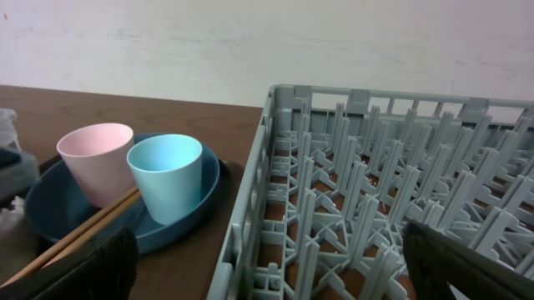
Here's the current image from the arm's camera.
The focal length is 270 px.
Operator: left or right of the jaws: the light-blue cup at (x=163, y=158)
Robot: left
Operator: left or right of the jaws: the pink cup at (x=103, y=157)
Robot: left
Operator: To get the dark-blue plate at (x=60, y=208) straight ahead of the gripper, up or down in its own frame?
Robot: down
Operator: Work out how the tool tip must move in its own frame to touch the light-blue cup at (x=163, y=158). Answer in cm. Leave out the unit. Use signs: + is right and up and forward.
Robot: (-11.8, -7.0, 20.8)
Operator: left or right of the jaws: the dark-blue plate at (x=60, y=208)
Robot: left
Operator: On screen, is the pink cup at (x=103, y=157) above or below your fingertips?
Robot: above
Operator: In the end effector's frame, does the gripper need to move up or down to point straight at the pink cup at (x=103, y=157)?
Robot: down
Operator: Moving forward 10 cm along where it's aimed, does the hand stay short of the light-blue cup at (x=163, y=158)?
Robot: yes
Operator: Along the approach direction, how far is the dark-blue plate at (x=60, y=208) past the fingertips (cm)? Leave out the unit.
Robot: 17.5
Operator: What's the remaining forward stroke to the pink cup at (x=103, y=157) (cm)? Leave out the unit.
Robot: 17.8
